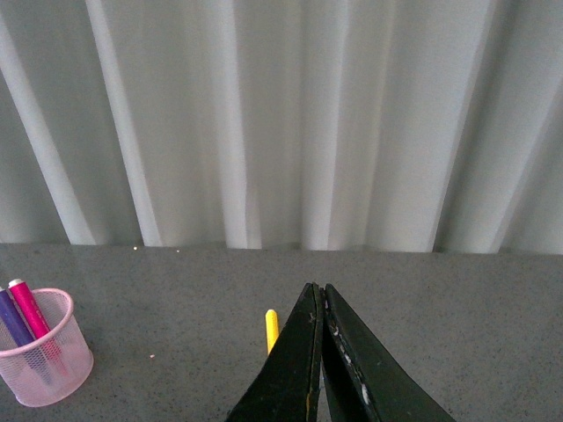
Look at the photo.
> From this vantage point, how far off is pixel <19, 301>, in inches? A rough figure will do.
It's roughly 15 in from the lens.
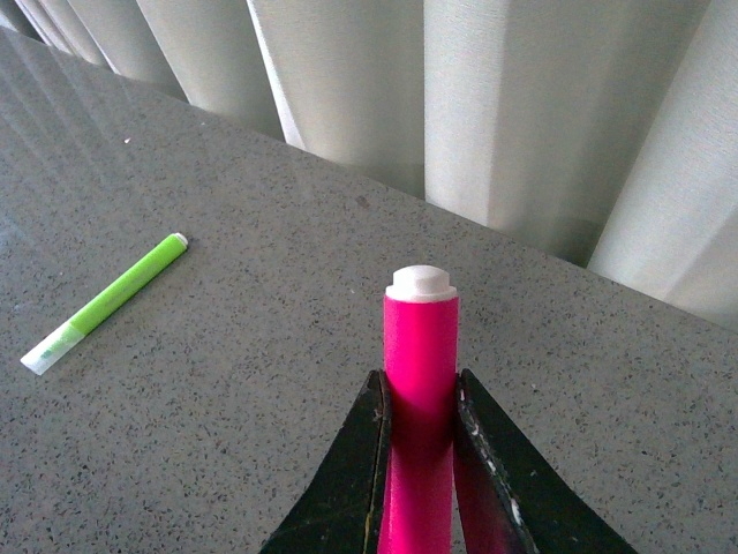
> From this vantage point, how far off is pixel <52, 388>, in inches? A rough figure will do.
It's roughly 11 in from the lens.
